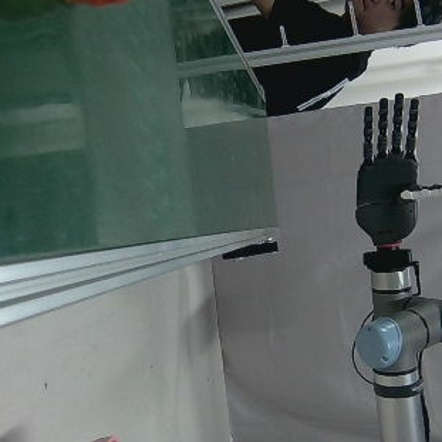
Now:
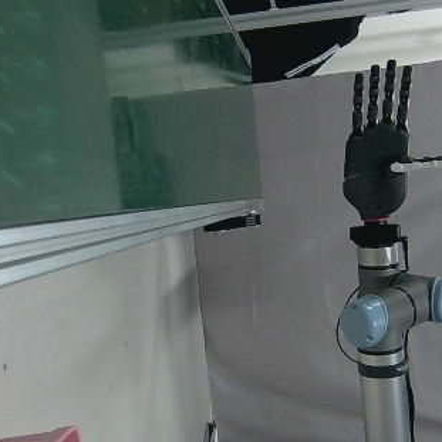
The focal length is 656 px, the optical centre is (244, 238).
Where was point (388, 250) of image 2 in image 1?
[401, 275]
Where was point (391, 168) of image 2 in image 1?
[401, 195]
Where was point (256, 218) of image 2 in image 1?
[273, 245]
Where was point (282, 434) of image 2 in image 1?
out of view
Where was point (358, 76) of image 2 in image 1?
[368, 109]
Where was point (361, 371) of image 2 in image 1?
[377, 392]
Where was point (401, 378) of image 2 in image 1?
[416, 398]
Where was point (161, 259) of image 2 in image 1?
[181, 286]
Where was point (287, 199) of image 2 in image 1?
[301, 227]
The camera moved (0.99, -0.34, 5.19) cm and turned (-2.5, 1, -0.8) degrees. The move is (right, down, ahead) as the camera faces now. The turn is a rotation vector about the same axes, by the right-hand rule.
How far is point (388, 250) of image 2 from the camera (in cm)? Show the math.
Same point in image 1: (401, 275)
Lens distortion: small
With the camera's turn undone = (401, 275) rotated by (2.5, -1, 0.8) degrees = (388, 248)
Shift in y = 248 - 250 = -2 px, too small to triangulate
Depth by eye: about 115.4 cm
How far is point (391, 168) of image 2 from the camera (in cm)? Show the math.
Same point in image 1: (401, 195)
Lens distortion: small
With the camera's turn undone = (401, 195) rotated by (2.5, -1, 0.8) degrees = (390, 169)
Shift in x = 390 - 391 = -1 px, too small to triangulate
Depth by eye: about 113.6 cm
